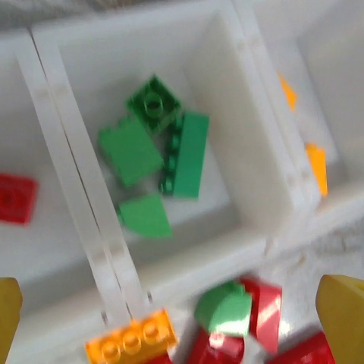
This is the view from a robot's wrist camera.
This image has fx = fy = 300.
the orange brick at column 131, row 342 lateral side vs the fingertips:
Left
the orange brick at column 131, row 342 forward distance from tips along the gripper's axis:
7.6 cm
